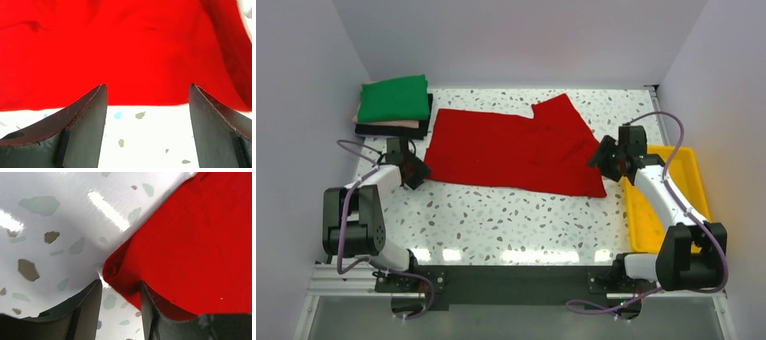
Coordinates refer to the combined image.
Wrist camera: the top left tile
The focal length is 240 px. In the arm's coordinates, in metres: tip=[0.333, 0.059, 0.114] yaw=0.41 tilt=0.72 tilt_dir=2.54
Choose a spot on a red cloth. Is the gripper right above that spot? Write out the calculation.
Red cloth: at (102, 2)
Spot straight below the gripper: (191, 53)
Offset right in the picture ≈ -0.101 m
Offset up in the picture ≈ 0.047 m
Picture right, in the arm's axes = (cos(yaw), sin(yaw)) = (cos(0.41), sin(0.41)) = (0.917, 0.399)
Picture up, in the arm's axes = (-sin(yaw), cos(yaw)) = (-0.399, 0.917)
Move = offset right · picture right + offset up · picture up = -0.101 · (0.917, 0.399) + 0.047 · (-0.399, 0.917) = (-0.111, 0.003) m
Goal = tip + move = (0.333, 0.059) + (-0.111, 0.003) = (0.222, 0.062) m
Length of the move = √((-0.111)² + 0.003²) = 0.111 m
Lined up (within 0.02 m)? 0.111 ≥ 0.02, so no
